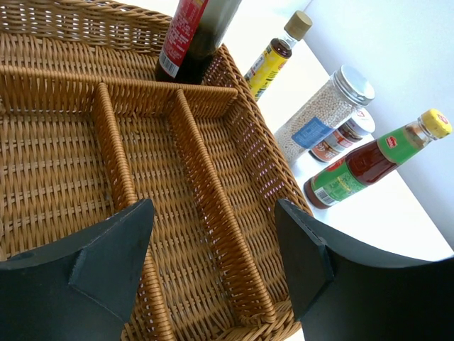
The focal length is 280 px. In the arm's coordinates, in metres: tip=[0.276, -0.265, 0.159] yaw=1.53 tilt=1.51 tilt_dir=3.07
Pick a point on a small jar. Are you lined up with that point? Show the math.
Small jar: pixel (360, 126)
Where the gripper would land if lowered straight down: (143, 272)
Error right in the image ~ 0.267 m
Error up in the image ~ 0.229 m
Image right, in the arm's axes = (cos(yaw), sin(yaw)) = (cos(1.53), sin(1.53)) = (0.041, 0.999)
Image up, in the arm's axes = (-sin(yaw), cos(yaw)) = (-0.999, 0.041)
Move = error right * image right + error up * image up = 0.267 * (0.041, 0.999) + 0.229 * (-0.999, 0.041) = (-0.218, 0.276) m
New position = tip + move = (0.276, -0.265) + (-0.218, 0.276) = (0.058, 0.011) m
Length of the move = sqrt((-0.218)**2 + 0.276**2) = 0.352 m
Lined up (within 0.02 m)? 0.352 >= 0.02, so no
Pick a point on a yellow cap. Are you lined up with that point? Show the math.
Yellow cap: pixel (435, 121)
Where the gripper would land if lowered straight down: (143, 272)
Error right in the image ~ 0.240 m
Error up in the image ~ 0.143 m
Image right, in the arm's axes = (cos(yaw), sin(yaw)) = (cos(1.53), sin(1.53)) = (0.041, 0.999)
Image up, in the arm's axes = (-sin(yaw), cos(yaw)) = (-0.999, 0.041)
Move = error right * image right + error up * image up = 0.240 * (0.041, 0.999) + 0.143 * (-0.999, 0.041) = (-0.133, 0.246) m
New position = tip + move = (0.276, -0.265) + (-0.133, 0.246) = (0.143, -0.019) m
Length of the move = sqrt((-0.133)**2 + 0.246**2) = 0.280 m
Lined up (within 0.02 m)? 0.280 >= 0.02, so no
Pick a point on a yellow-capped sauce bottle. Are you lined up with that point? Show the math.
Yellow-capped sauce bottle: pixel (272, 60)
Where the gripper would land if lowered straight down: (143, 272)
Error right in the image ~ 0.112 m
Error up in the image ~ 0.288 m
Image right, in the arm's axes = (cos(yaw), sin(yaw)) = (cos(1.53), sin(1.53)) = (0.041, 0.999)
Image up, in the arm's axes = (-sin(yaw), cos(yaw)) = (-0.999, 0.041)
Move = error right * image right + error up * image up = 0.112 * (0.041, 0.999) + 0.288 * (-0.999, 0.041) = (-0.283, 0.124) m
New position = tip + move = (0.276, -0.265) + (-0.283, 0.124) = (-0.007, -0.141) m
Length of the move = sqrt((-0.283)**2 + 0.124**2) = 0.309 m
Lined up (within 0.02 m)? 0.309 >= 0.02, so no
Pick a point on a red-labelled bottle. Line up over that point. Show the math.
Red-labelled bottle: pixel (376, 159)
Where the gripper would land if lowered straight down: (143, 272)
Error right in the image ~ 0.236 m
Error up in the image ~ 0.139 m
Image right, in the arm's axes = (cos(yaw), sin(yaw)) = (cos(1.53), sin(1.53)) = (0.041, 0.999)
Image up, in the arm's axes = (-sin(yaw), cos(yaw)) = (-0.999, 0.041)
Move = error right * image right + error up * image up = 0.236 * (0.041, 0.999) + 0.139 * (-0.999, 0.041) = (-0.129, 0.241) m
New position = tip + move = (0.276, -0.265) + (-0.129, 0.241) = (0.147, -0.024) m
Length of the move = sqrt((-0.129)**2 + 0.241**2) = 0.273 m
Lined up before the move (within 0.02 m)? 0.273 >= 0.02, so no
